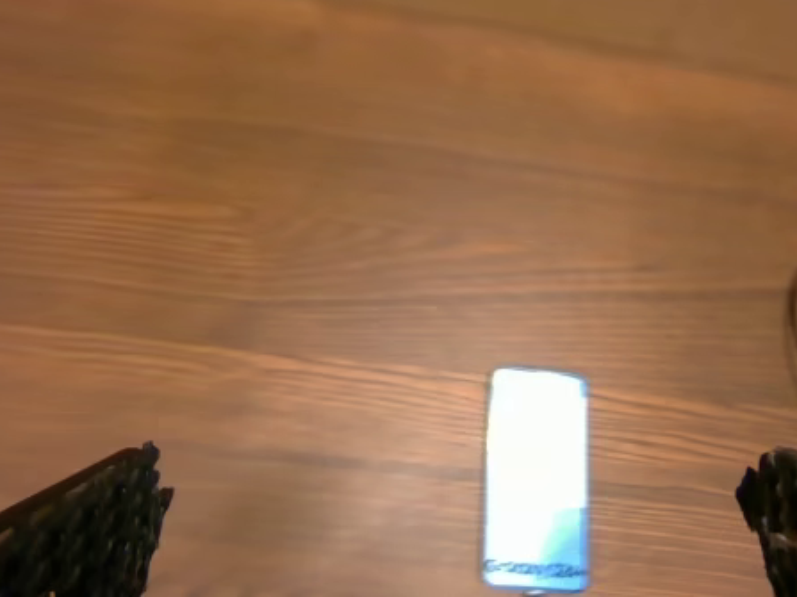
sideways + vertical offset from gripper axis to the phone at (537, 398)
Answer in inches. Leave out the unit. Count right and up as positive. (3.1, -8.6)
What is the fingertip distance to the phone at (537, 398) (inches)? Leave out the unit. 15.1
